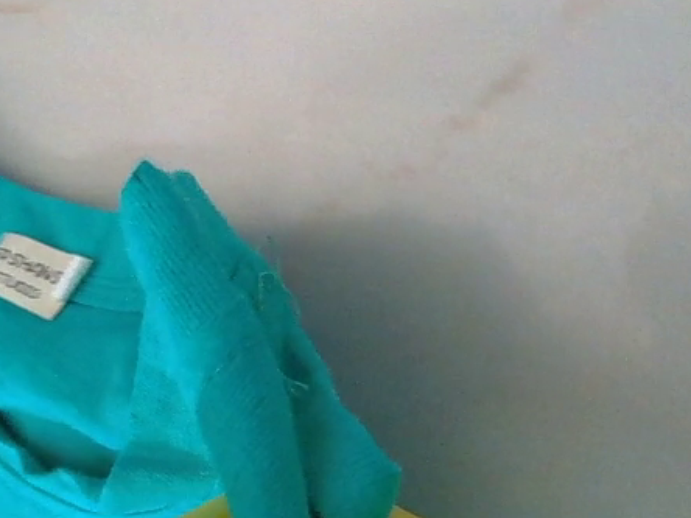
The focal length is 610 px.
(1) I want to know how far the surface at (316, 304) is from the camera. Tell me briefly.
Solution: Close to 13.9 cm.
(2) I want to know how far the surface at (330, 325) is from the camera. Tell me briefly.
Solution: Close to 13.7 cm.
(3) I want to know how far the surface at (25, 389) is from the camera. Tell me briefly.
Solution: Close to 15.0 cm.
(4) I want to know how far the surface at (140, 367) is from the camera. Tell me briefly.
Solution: Close to 13.6 cm.
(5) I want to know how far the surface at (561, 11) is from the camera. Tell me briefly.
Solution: Close to 11.6 cm.
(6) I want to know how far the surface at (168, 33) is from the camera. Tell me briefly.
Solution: Close to 16.1 cm.
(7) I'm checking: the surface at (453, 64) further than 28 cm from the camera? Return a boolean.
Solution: False
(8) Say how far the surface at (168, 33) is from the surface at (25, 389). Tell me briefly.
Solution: Roughly 10.0 cm in a straight line.
